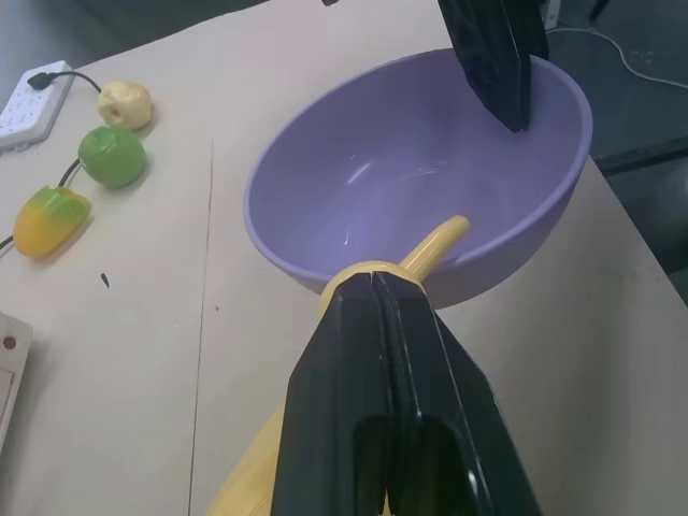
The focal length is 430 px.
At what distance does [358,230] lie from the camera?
216 millimetres

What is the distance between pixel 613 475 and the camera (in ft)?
0.73

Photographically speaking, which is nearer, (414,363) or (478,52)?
(414,363)

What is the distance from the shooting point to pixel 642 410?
233 mm

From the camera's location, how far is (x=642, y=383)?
239 millimetres

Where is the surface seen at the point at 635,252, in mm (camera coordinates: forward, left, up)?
(275, -192, 4)

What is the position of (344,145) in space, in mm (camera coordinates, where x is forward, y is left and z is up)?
(228, -1, 60)

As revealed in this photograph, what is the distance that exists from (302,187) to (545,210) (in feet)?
0.41

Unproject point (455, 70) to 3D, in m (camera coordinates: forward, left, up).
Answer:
(0.198, -0.052, 0.088)

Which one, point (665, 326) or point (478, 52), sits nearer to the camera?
point (478, 52)

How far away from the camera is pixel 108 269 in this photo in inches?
16.98

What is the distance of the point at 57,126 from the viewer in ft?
2.12

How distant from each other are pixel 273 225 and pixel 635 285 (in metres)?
0.23

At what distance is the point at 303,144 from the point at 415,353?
0.18m

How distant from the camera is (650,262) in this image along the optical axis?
0.884 ft

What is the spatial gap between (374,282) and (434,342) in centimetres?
2.0

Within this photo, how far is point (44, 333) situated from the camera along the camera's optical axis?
0.40 m

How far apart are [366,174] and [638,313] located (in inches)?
7.41

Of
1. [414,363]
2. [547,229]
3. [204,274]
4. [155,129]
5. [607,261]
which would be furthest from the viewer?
[155,129]

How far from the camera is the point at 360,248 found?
0.683 ft

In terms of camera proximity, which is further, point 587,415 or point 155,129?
point 155,129

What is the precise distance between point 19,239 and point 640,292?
562 millimetres

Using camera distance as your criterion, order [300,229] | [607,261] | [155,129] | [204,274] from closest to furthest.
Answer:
[300,229] < [607,261] < [204,274] < [155,129]
